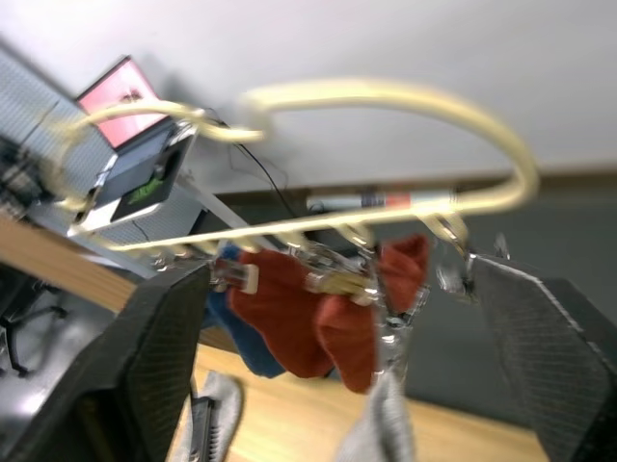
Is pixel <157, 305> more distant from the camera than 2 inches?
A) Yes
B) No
A
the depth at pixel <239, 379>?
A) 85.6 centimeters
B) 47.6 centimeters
B
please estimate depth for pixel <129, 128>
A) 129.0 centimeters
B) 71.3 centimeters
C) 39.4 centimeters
A
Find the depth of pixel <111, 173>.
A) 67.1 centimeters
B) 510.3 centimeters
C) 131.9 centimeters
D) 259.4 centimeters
C
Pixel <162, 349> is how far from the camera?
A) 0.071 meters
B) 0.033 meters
A
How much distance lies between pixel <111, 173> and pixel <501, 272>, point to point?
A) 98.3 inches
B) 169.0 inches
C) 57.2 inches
C
